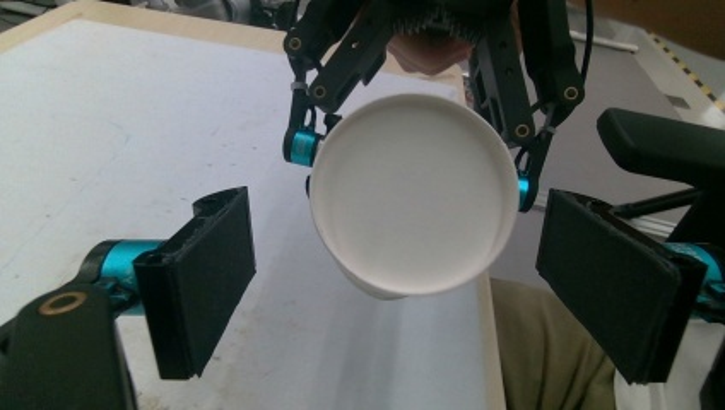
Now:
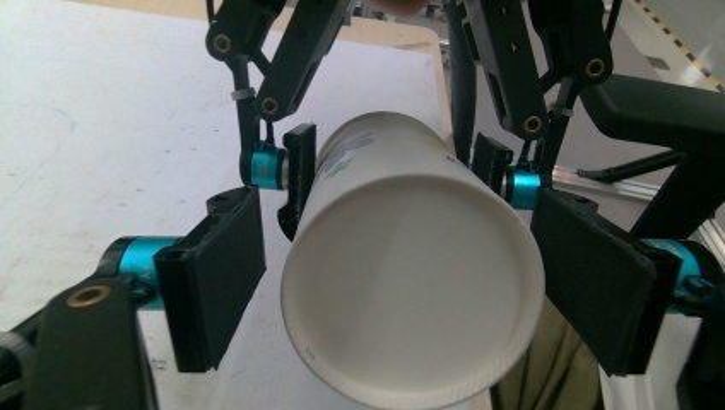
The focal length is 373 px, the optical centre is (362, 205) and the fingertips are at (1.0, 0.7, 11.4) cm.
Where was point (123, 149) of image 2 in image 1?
[171, 161]
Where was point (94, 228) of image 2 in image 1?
[143, 230]
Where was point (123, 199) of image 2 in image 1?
[169, 206]
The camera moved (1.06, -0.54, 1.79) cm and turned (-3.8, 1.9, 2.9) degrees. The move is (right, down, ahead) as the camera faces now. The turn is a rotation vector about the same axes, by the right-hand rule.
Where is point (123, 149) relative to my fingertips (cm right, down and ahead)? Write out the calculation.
Match in image 1: (171, 161)
Lens distortion: small
Corrected for the turn = (171, 161) rotated by (3.8, -1.9, -2.9) degrees = (151, 145)
Parallax in x = 151 − 123 = 28 px
Pixels from centre = 151 − 362 = -211 px
Depth = (focal length × move right − pixels from centre × move ahead) ÷ parallax = (373 × 1.06 − (-211) × 1.79) ÷ 28 = (395.38 − (-377.69)) ÷ 28 = 773.07 ÷ 28 = 27.6 cm
Right of the camera ≈ -17.9 cm
Down from the camera ≈ -4.2 cm
Offset = (right, down, depth) − fingertips = (-17.9, -4.2, 27.6) − (1.0, 0.7, 11.4) = (-18.9, -4.9, 16.2) cm
Between the fingers? no
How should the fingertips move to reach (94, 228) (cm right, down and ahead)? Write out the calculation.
Match in image 1: (143, 230)
Lens distortion: small
Corrected for the turn = (143, 230) rotated by (3.8, -1.9, -2.9) degrees = (128, 217)
Parallax in x = 128 − 94 = 34 px
Pixels from centre = 128 − 362 = -234 px
Depth = (focal length × move right − pixels from centre × move ahead) ÷ parallax = (373 × 1.06 − (-234) × 1.79) ÷ 34 = (395.38 − (-418.86)) ÷ 34 = 814.24 ÷ 34 = 23.9 cm
Right of the camera ≈ -17.4 cm
Down from the camera ≈ 1.5 cm
Offset = (right, down, depth) − fingertips = (-17.4, 1.5, 23.9) − (1.0, 0.7, 11.4) = (-18.4, 0.8, 12.5) cm
Between the fingers? no
